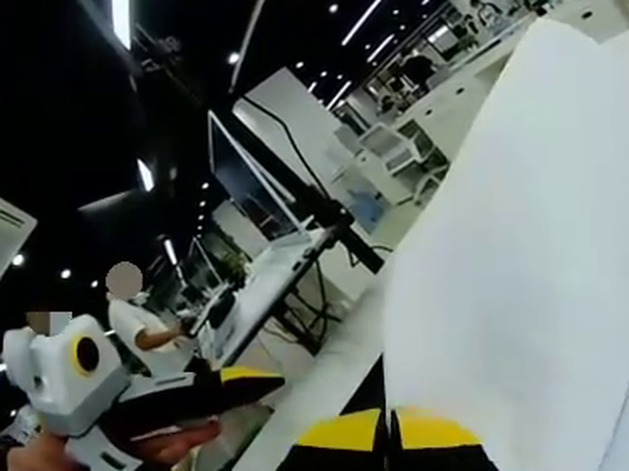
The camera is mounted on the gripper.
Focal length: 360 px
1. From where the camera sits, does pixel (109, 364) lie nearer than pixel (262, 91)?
yep
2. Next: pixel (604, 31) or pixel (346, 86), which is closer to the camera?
Pixel (604, 31) is the nearer one.
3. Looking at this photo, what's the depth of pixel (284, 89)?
I'd estimate 4.83 m.
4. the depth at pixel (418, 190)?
It's about 3.44 m away.
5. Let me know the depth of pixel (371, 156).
It's 3.48 m away.
